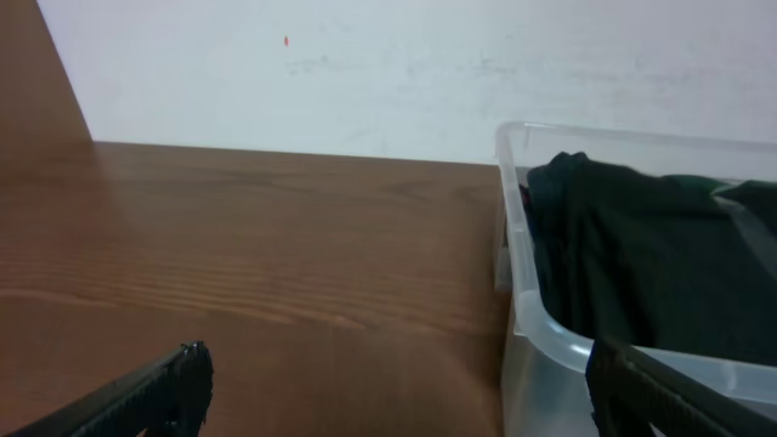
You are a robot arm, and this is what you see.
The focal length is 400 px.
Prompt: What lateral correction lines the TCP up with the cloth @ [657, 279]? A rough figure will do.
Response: right: 5 in

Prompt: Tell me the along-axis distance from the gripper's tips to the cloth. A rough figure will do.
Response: ~3 in

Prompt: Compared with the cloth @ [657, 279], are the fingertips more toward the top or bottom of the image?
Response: bottom

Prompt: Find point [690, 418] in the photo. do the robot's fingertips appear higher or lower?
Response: higher

